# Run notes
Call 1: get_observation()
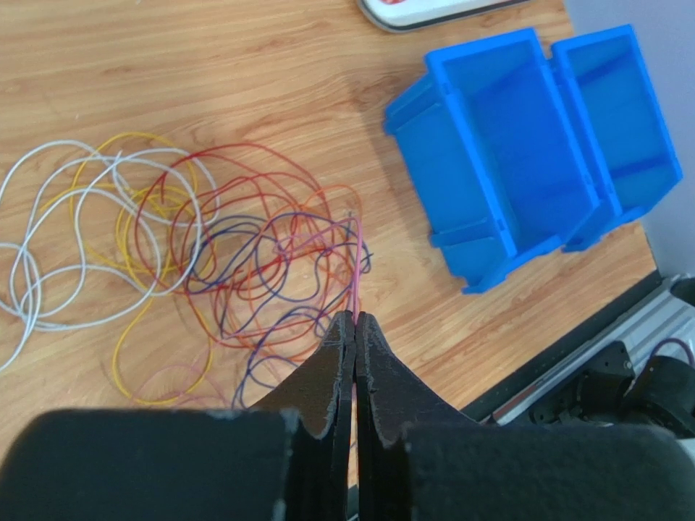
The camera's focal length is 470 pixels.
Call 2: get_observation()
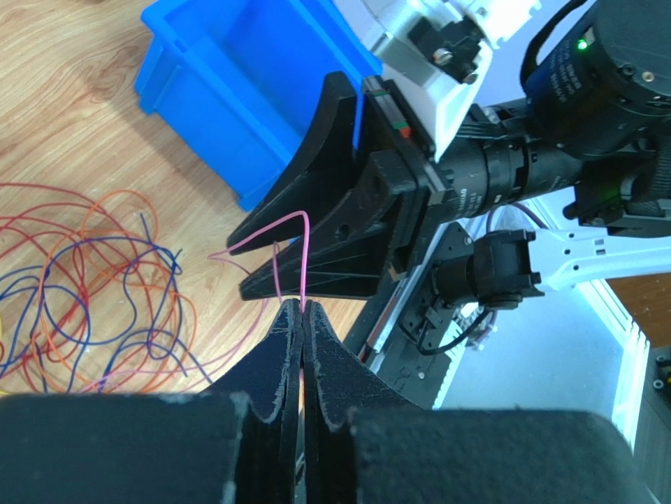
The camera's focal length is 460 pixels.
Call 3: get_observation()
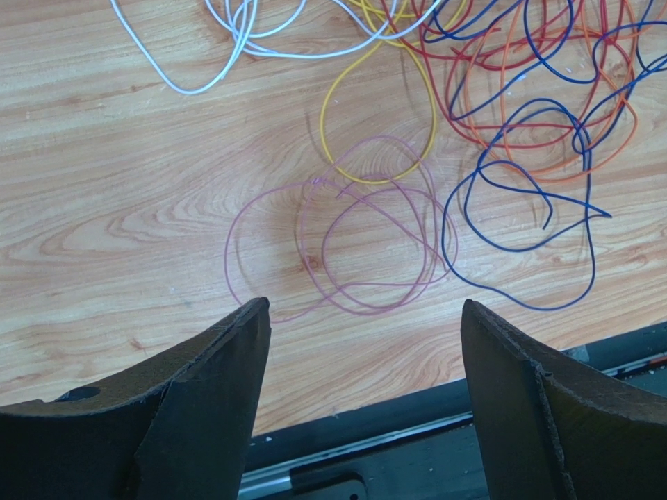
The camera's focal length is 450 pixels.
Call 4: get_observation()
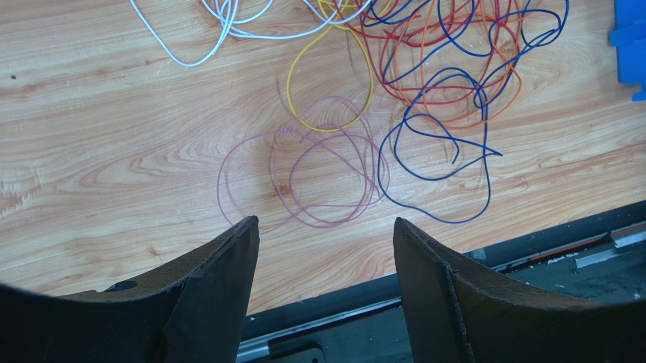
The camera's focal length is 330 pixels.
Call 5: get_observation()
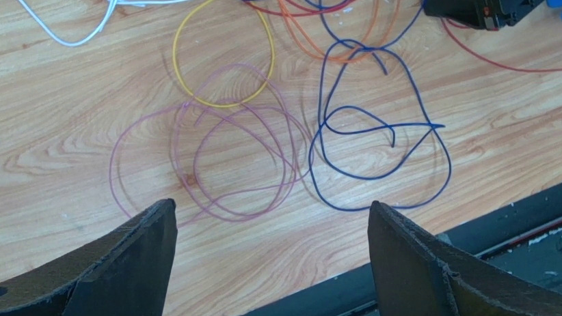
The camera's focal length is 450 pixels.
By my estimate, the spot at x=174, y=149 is 349 millimetres from the camera.
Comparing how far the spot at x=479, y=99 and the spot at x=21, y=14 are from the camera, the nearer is the spot at x=21, y=14.
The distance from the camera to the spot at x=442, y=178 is 398 millimetres.
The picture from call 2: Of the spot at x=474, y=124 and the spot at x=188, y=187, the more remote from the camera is the spot at x=188, y=187.
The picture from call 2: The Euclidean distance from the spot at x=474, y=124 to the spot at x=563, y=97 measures 46 millimetres.
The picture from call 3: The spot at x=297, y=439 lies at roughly 341 millimetres from the camera.
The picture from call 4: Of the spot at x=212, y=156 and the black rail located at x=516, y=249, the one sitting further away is the black rail located at x=516, y=249.
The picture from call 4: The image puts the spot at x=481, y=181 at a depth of 345 millimetres.
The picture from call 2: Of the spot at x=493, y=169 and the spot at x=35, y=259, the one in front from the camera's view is the spot at x=493, y=169.
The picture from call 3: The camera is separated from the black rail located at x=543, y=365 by 87 millimetres.
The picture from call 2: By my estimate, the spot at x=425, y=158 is 201 millimetres from the camera.
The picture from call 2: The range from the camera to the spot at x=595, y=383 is 829 millimetres.
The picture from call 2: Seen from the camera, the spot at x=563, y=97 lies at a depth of 203 millimetres.
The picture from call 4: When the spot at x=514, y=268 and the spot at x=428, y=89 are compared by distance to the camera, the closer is the spot at x=428, y=89.
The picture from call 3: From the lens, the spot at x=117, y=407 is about 64 millimetres away.
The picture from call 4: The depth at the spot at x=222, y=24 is 279 millimetres.
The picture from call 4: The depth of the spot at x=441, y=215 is 344 millimetres.
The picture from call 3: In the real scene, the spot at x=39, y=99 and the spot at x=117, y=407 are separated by 297 millimetres, point to point.
